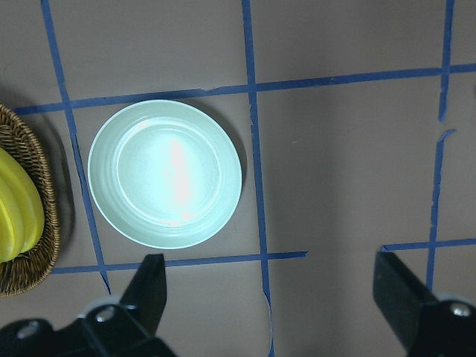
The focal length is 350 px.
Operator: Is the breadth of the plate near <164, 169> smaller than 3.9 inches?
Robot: No
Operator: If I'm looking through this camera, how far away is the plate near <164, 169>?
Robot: 46.1 centimetres
